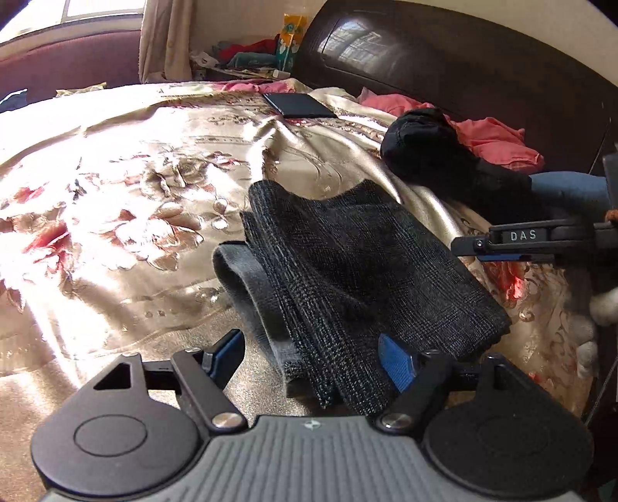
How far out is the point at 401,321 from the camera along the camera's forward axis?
22.2cm

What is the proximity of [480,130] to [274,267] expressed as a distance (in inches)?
32.64

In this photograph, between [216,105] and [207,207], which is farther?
[216,105]

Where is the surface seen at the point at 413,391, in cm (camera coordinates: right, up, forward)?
(2.9, -3.4, 7.3)

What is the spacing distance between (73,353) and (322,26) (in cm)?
161.9

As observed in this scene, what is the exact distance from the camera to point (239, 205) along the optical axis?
292mm

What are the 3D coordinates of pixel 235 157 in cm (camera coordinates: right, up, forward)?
(-10.9, 16.4, 39.3)

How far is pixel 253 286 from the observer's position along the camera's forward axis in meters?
0.197

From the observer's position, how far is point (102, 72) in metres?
1.161

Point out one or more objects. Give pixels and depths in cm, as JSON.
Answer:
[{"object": "dark headboard", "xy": [463, 50], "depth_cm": 68.9}, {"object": "dark grey checked pants", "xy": [347, 270], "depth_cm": 22.9}, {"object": "floral satin bedspread", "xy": [116, 200], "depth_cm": 26.5}]

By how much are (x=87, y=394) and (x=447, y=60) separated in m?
1.176

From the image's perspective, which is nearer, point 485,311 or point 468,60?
point 485,311

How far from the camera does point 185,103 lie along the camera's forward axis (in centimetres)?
57.5

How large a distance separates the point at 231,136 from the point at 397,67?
0.848 m

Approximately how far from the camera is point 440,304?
9.93 inches

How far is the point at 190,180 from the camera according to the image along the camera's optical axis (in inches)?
12.78

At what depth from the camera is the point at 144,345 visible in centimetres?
16.7

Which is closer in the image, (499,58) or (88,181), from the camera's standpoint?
(88,181)
